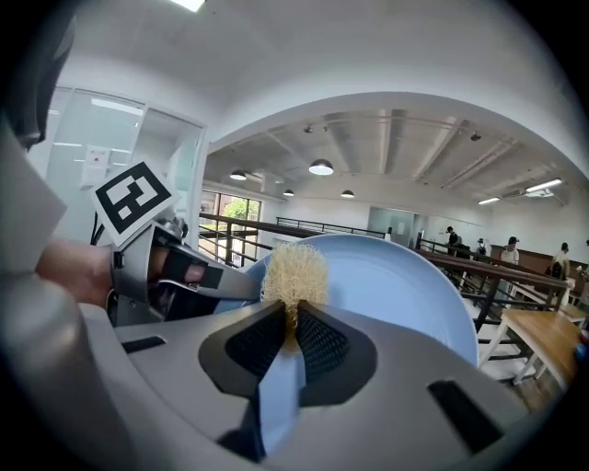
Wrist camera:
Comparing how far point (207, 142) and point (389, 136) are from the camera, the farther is point (389, 136).
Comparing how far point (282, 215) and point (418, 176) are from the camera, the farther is point (282, 215).
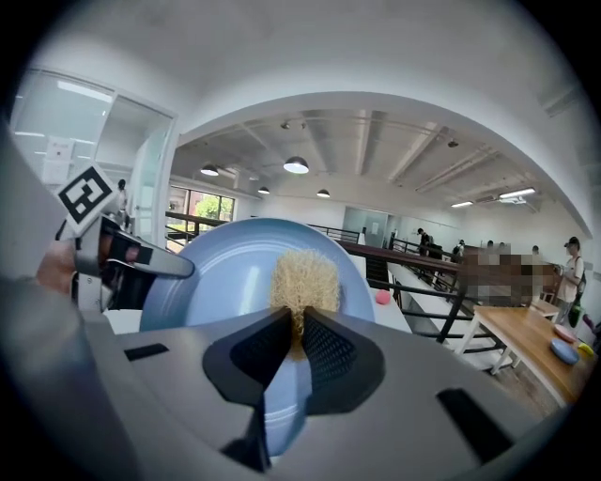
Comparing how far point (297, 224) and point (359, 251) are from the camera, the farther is point (359, 251).
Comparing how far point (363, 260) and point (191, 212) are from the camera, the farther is point (191, 212).
